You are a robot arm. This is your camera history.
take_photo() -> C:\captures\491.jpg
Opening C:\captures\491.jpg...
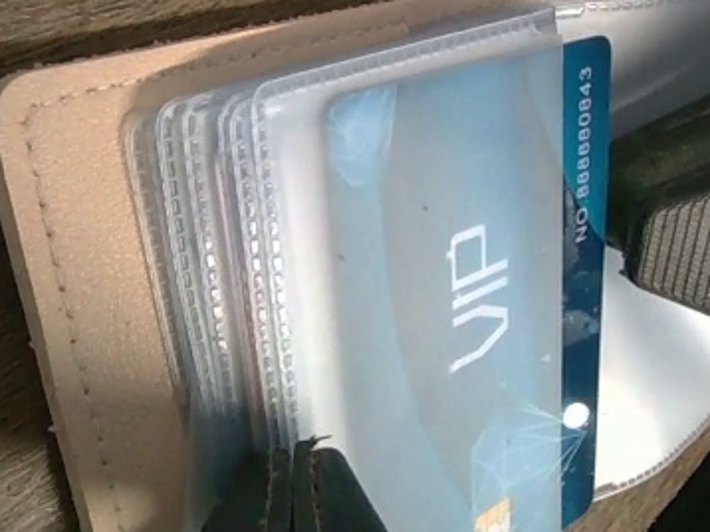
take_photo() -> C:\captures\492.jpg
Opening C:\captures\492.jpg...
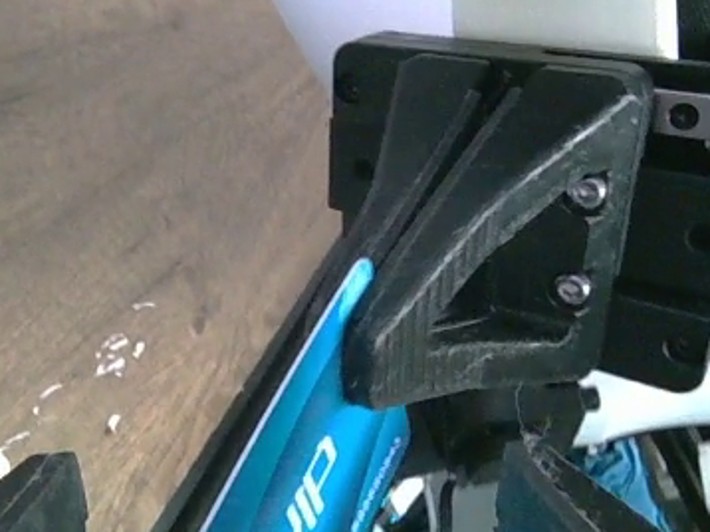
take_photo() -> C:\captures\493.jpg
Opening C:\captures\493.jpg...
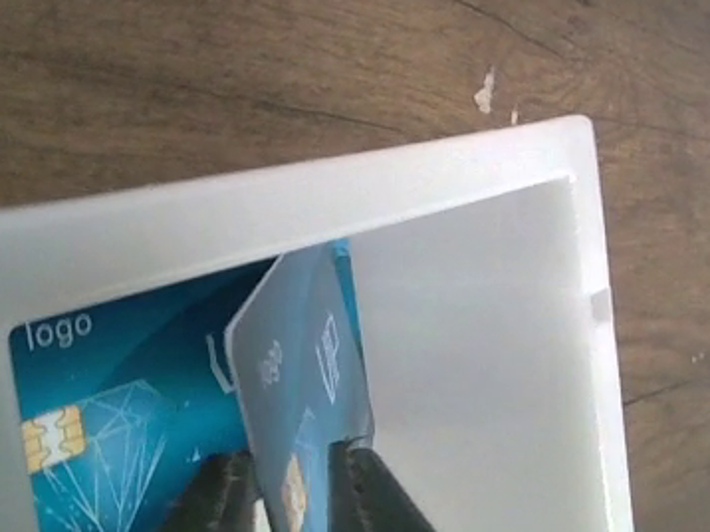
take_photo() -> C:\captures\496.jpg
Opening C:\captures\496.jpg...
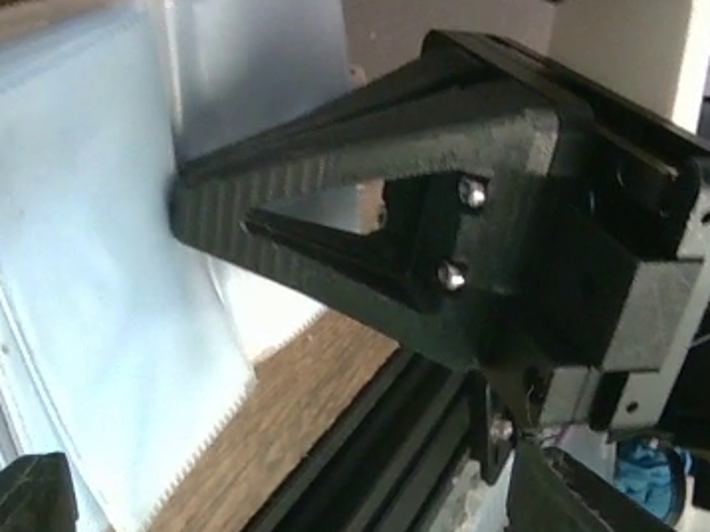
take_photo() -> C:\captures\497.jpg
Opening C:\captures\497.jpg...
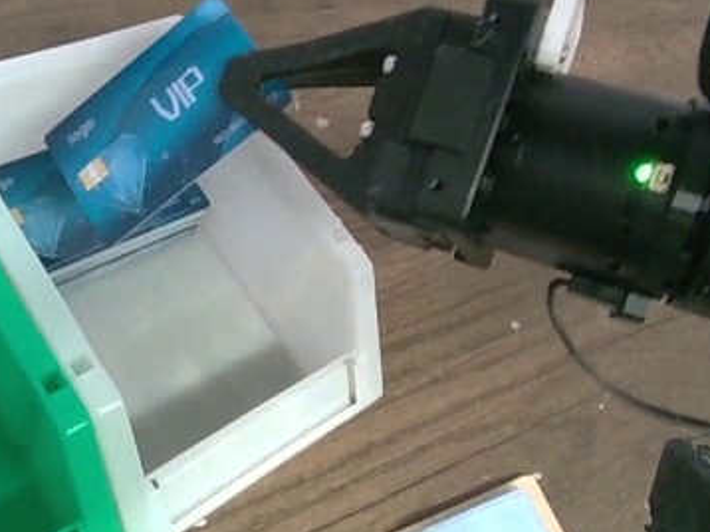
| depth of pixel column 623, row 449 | 0.406 m |
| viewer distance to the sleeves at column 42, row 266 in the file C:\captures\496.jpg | 0.136 m |
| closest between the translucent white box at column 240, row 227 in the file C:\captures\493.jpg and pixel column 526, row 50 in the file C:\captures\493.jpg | the translucent white box at column 240, row 227 in the file C:\captures\493.jpg |
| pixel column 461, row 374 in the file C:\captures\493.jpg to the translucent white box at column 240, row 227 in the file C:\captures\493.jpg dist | 0.087 m |
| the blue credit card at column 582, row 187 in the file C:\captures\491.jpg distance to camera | 0.121 m |
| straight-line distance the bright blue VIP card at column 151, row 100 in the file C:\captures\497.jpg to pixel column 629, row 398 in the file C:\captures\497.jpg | 0.294 m |
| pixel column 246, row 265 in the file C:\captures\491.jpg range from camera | 0.085 m |
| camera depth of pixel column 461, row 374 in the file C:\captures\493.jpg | 0.162 m |
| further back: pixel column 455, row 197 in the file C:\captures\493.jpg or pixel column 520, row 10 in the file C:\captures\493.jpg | pixel column 520, row 10 in the file C:\captures\493.jpg |
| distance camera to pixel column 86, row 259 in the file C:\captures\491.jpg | 0.078 m |
